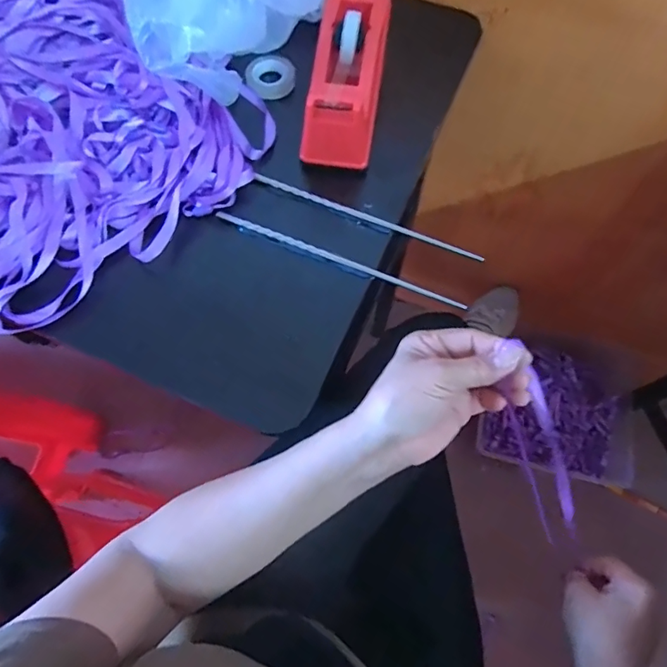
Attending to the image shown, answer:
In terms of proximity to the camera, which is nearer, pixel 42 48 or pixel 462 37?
pixel 42 48

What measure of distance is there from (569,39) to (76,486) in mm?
1178

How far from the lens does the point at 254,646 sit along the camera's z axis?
0.377 m

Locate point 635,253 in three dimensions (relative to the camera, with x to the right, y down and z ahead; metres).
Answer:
(0.490, -0.130, 0.773)

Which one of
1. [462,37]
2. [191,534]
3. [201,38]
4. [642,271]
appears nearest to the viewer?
[191,534]

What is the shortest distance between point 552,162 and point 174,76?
539 millimetres

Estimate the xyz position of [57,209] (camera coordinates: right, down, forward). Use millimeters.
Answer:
(-234, -105, 403)

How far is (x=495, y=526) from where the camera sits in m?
1.010

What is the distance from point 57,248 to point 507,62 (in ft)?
1.815

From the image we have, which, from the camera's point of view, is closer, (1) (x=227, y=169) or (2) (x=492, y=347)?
(2) (x=492, y=347)

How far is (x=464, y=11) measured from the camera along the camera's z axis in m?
0.563

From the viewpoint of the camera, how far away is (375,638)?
409 millimetres

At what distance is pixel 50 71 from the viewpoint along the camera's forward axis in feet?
1.444

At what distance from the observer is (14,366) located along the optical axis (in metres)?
1.293

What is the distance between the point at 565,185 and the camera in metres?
0.728

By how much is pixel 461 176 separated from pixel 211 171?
0.469 m

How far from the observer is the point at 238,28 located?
0.396 metres

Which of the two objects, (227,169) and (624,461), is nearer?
(227,169)

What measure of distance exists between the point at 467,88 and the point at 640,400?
0.745 m

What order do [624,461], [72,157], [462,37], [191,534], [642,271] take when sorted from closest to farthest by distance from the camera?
[191,534], [72,157], [462,37], [642,271], [624,461]

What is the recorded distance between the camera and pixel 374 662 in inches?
15.41

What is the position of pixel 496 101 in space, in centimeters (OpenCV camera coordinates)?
(21.6, -30.8, 63.3)

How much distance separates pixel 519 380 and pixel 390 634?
26.0 centimetres
